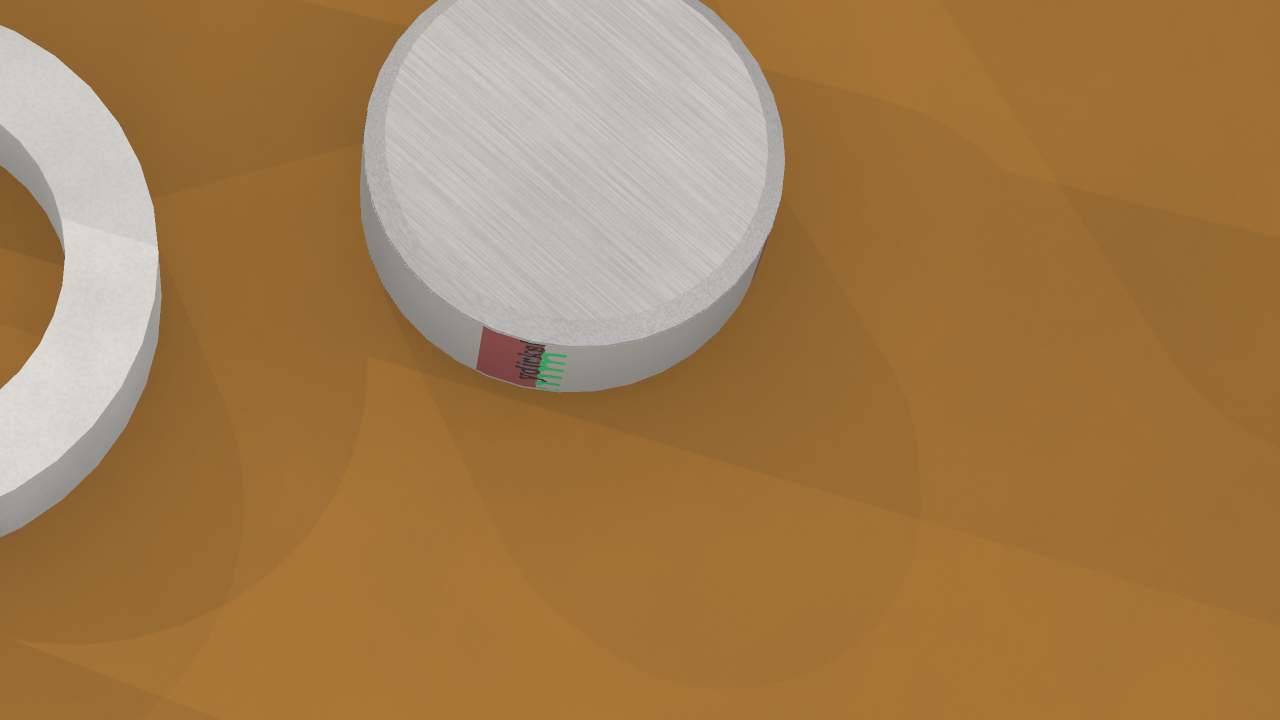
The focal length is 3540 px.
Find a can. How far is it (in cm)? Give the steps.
Pixel: (569, 184)
Edges: (360, 196), (781, 196)
Size in the image = 781 - 360 = 421 px
True size ≈ 8.4 cm
Depth = focal length × true size / size in the image = 3540 × 8.4 / 421 = 70.6 cm
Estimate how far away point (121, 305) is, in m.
0.70
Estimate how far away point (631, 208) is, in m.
0.70
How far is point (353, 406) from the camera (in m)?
0.72
